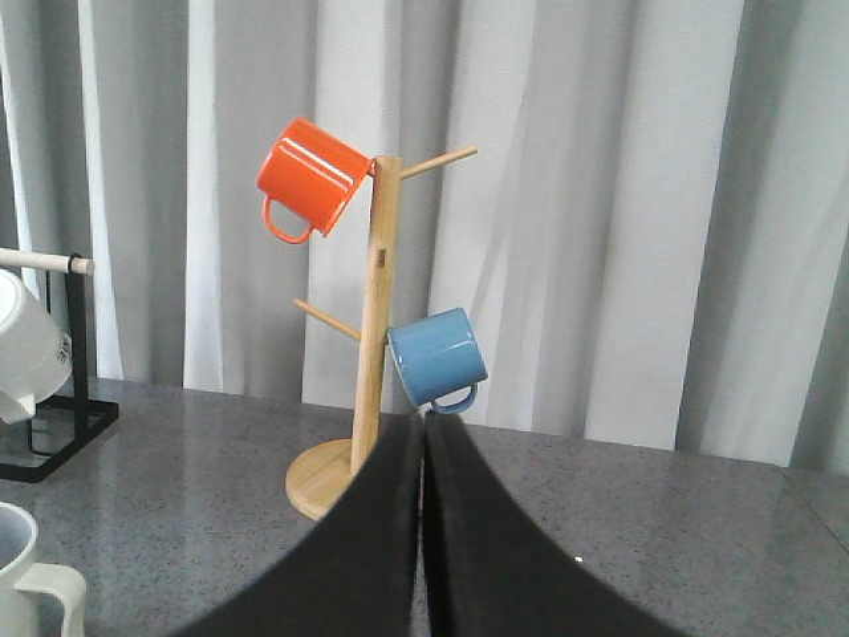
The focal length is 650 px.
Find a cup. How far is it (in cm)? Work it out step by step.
Pixel: (434, 351)
Opposite edges: (401, 378), (479, 352)
Span in the image = sqrt((479 - 401)^2 + (378 - 352)^2) = 82 px
Real span ≈ 6.7 cm
Depth = focal length * real span / span in the image = 650 * 6.7 / 82 = 53.1 cm
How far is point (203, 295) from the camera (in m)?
0.705
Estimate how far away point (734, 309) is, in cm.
66.4
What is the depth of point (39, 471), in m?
0.542
